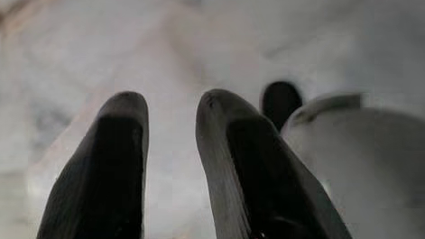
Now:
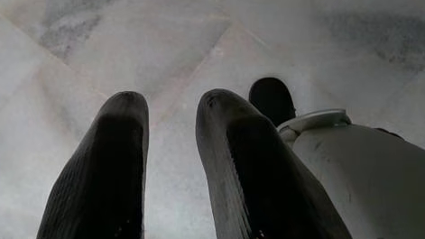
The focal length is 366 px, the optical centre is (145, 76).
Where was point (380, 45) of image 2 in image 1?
out of view
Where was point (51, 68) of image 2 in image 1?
[181, 19]
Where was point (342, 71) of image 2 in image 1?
out of view
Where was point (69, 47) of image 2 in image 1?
out of view
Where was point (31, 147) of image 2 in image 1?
[159, 106]
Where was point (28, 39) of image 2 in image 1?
out of view
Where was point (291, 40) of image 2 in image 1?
out of view
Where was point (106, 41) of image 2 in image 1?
out of view
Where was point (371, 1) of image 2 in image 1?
out of view
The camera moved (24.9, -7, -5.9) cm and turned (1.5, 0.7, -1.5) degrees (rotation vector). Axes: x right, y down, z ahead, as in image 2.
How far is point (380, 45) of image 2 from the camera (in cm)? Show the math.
In image 1: out of view, so can't triangulate
Estimated depth ~ 59.6 cm
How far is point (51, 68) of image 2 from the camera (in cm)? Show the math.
In image 1: (181, 19)
Lens distortion: small
Corrected for the turn = (181, 19) rotated by (-1.5, -0.7, 1.5) degrees = (178, 30)
Shift in x = 178 - 51 = 127 px
Pixels from centre = 178 - 145 = 33 px
Depth = (focal length * move right - pixels from centre * move ahead) / shift = (366 * 24.9 - 33 * (-5.9)) / 127 = (9113.4 - (-194.7)) / 127 = 9308.1 / 127 = 73.3 cm
